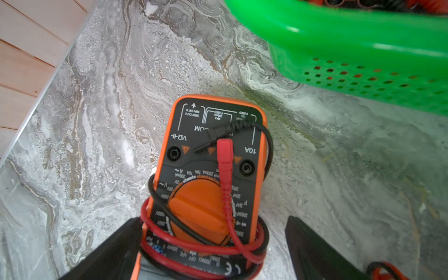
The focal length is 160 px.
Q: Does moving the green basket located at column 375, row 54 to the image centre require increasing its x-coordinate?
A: no
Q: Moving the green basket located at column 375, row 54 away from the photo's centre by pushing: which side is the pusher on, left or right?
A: left
